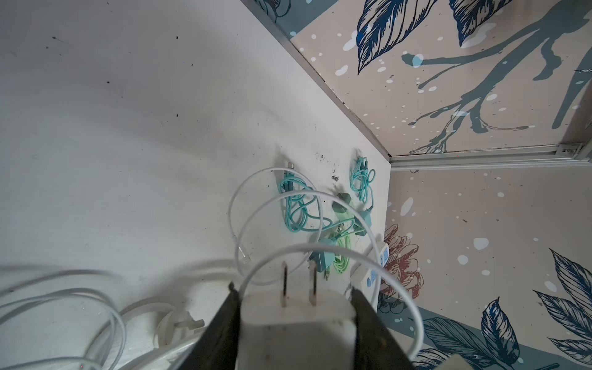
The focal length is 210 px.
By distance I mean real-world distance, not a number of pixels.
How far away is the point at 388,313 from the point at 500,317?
0.896 ft

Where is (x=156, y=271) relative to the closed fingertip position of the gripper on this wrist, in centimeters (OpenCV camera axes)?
(-13.2, 3.1, 10.6)

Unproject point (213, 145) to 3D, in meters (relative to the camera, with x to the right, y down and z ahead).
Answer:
(-0.094, -0.038, 0.240)

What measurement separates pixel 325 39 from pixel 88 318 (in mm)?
438

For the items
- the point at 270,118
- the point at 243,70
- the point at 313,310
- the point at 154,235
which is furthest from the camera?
the point at 270,118

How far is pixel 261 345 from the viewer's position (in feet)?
0.235

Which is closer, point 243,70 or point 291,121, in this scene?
point 243,70

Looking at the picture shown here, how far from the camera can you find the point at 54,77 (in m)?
0.151

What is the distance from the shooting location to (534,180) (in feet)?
1.731

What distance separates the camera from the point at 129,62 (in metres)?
0.183

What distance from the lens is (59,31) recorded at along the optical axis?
0.500 ft

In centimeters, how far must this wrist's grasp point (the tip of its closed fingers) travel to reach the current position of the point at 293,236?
25.4

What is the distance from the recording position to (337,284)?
1.485 feet

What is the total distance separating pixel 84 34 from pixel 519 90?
629 mm

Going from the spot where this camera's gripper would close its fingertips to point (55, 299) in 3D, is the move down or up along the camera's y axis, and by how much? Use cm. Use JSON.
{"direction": "down", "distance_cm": 3.1}

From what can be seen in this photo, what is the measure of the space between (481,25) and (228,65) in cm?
36.2

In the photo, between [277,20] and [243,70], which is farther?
[277,20]

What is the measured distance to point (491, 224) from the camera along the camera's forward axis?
0.559m

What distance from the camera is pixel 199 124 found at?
0.229 metres

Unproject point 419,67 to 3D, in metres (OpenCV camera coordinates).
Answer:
(0.231, -0.195, 0.384)

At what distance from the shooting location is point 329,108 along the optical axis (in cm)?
42.3

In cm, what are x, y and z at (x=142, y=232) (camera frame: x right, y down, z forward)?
(-14.0, 4.5, 19.2)

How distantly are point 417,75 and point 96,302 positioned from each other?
542 mm

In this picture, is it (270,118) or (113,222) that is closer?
(113,222)

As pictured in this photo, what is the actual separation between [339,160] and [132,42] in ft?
1.213

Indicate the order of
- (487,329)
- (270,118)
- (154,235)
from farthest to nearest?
1. (487,329)
2. (270,118)
3. (154,235)

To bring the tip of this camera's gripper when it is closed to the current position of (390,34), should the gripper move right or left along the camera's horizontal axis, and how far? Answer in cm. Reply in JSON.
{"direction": "right", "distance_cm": 15.4}
